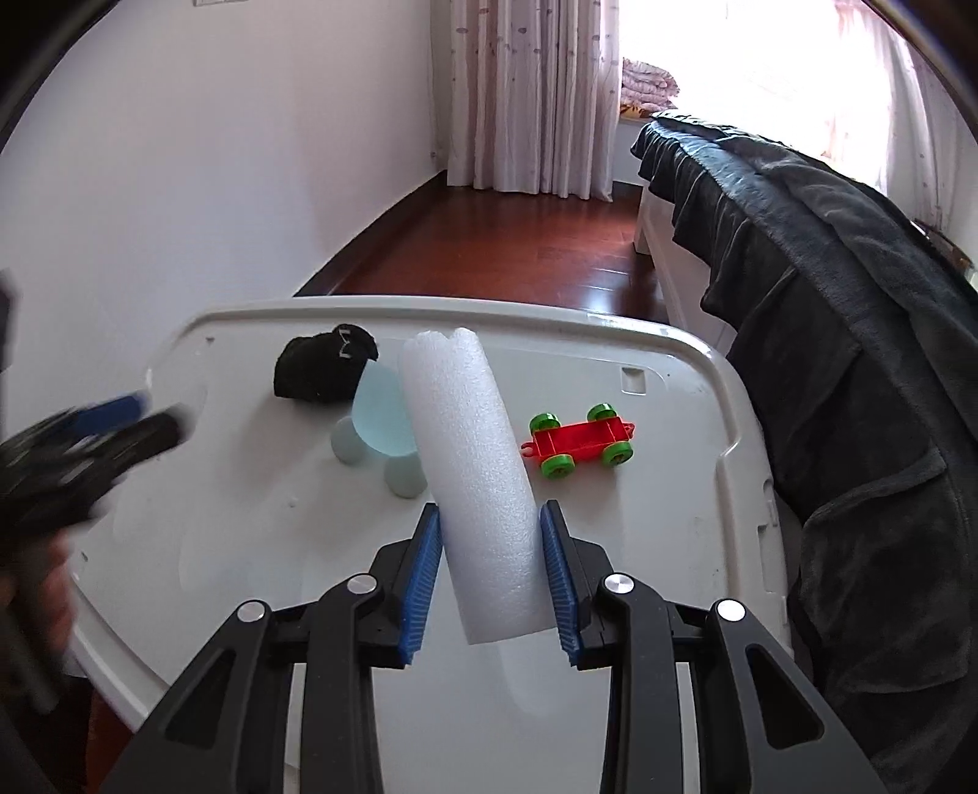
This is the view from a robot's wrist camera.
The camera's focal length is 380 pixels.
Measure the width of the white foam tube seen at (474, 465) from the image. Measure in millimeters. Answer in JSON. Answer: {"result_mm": 33}
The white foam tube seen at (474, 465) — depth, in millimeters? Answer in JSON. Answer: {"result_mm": 121}
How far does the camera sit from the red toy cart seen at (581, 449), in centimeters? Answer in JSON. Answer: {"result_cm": 22.5}
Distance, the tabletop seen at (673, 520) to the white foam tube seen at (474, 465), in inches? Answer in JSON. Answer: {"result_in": 6.1}
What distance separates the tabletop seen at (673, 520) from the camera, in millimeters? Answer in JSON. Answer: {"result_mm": 211}
